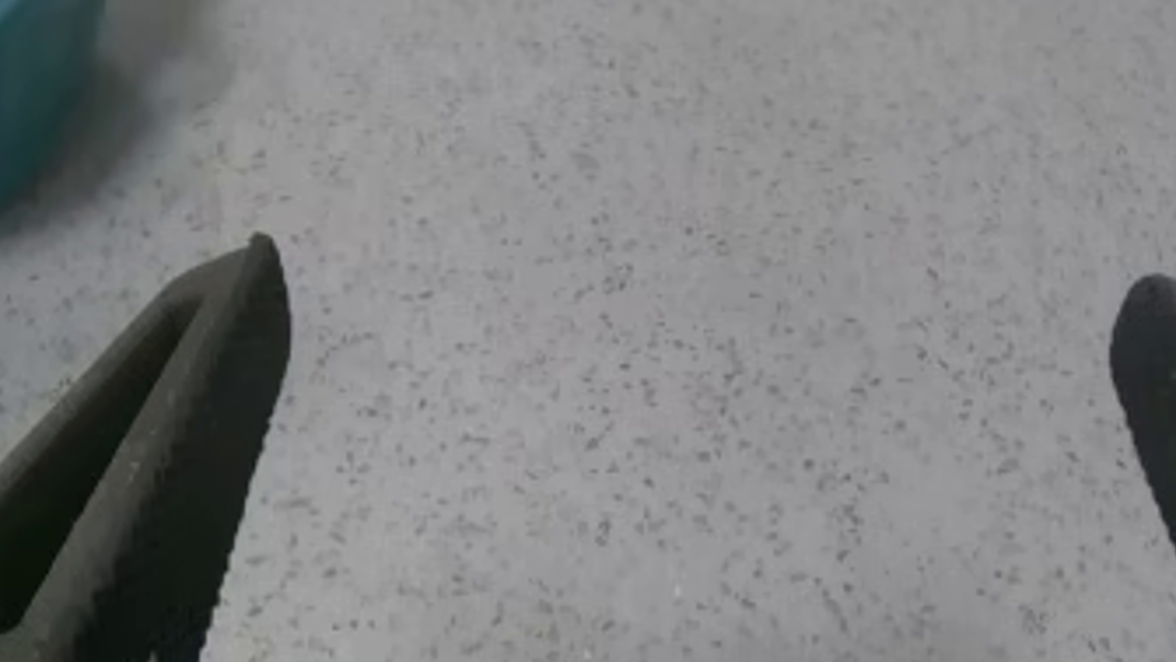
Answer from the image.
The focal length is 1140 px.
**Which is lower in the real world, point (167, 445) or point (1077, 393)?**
Point (1077, 393).

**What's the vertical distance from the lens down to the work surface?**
Around 0.244 metres.

